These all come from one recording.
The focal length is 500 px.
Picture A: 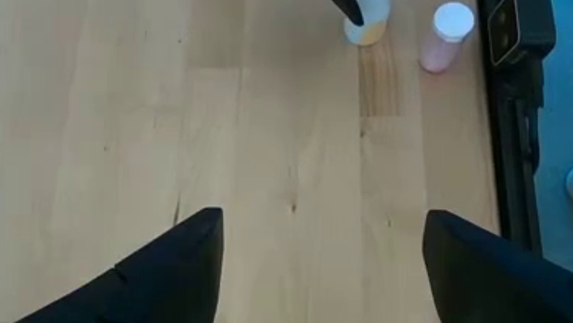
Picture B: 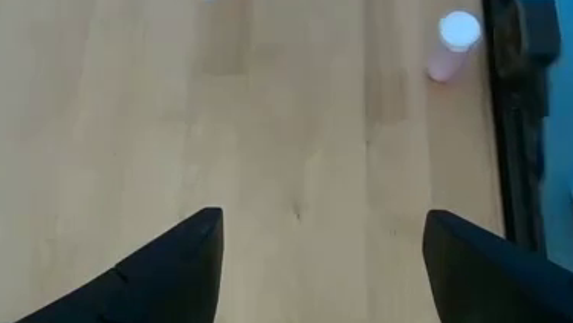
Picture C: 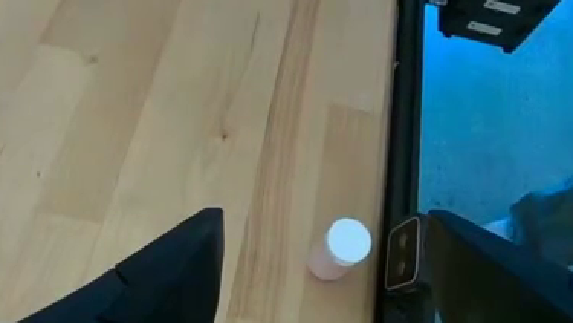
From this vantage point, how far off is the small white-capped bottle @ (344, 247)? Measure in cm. 29
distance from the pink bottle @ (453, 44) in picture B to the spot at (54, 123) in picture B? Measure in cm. 31
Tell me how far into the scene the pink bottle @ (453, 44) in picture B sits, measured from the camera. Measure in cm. 33
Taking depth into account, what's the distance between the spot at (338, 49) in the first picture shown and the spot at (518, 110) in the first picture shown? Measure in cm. 14
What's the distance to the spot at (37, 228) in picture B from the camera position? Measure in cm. 38
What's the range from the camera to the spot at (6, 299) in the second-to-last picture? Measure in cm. 36
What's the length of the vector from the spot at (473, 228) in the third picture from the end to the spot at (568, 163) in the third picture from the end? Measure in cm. 127
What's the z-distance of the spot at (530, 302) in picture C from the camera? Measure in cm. 7
